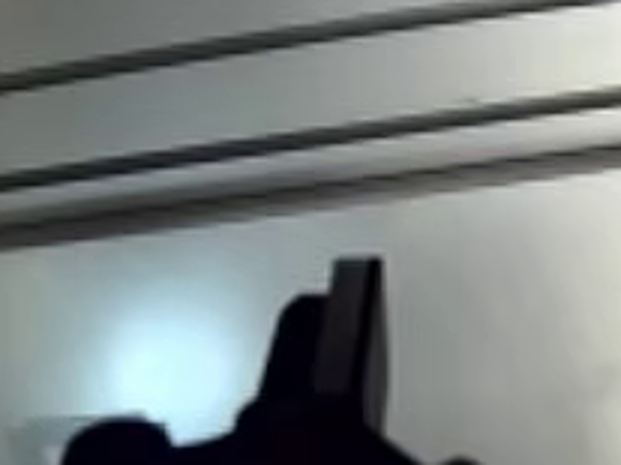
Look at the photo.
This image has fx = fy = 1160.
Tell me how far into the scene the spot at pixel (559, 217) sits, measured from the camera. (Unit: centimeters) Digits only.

52.6

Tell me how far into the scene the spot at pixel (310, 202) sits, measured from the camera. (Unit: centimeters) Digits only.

53.6

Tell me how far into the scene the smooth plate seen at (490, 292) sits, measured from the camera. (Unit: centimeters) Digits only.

54.8

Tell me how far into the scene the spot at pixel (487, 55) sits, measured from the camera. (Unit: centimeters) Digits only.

50.3

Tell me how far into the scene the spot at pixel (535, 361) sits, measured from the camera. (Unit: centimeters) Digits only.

56.7

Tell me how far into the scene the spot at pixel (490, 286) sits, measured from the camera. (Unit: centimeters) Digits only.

54.7

